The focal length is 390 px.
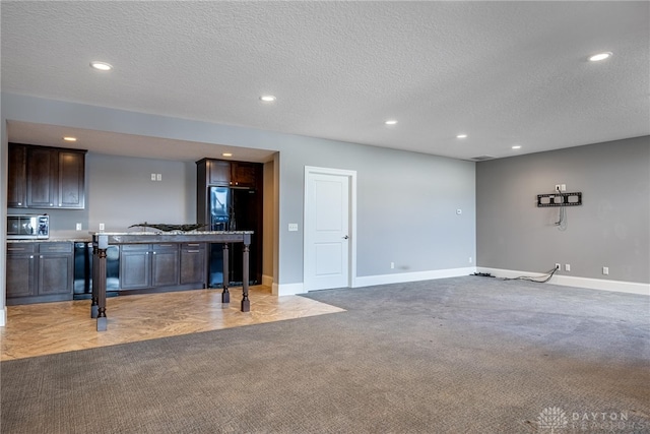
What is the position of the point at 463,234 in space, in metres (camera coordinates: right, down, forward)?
(3.10, 0.39, 8.63)

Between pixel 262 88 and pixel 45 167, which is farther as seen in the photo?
pixel 45 167

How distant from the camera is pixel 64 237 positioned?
6102mm

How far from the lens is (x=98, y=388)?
2.61m

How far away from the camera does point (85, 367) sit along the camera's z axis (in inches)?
118

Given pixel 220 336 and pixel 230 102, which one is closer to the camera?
pixel 220 336

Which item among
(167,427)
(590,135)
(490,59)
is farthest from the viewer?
(590,135)

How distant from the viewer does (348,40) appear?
9.98 feet

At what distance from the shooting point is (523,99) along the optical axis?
4.47m

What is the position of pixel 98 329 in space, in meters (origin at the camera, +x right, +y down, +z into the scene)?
(-2.36, 1.17, 4.01)

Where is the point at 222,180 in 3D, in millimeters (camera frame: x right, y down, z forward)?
(-1801, -645, 6805)

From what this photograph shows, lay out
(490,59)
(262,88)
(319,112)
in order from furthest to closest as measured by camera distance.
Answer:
(319,112)
(262,88)
(490,59)

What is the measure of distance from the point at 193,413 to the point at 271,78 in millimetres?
3002

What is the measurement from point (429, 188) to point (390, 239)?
1.49m

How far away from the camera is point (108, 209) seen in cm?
650

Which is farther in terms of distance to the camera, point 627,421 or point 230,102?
point 230,102

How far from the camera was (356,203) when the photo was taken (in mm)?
7004

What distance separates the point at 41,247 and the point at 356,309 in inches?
176

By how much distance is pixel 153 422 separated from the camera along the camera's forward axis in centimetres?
217

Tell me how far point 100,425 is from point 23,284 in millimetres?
4275

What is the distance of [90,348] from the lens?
11.4 feet

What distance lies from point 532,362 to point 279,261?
3.87m

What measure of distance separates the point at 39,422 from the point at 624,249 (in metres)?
8.02
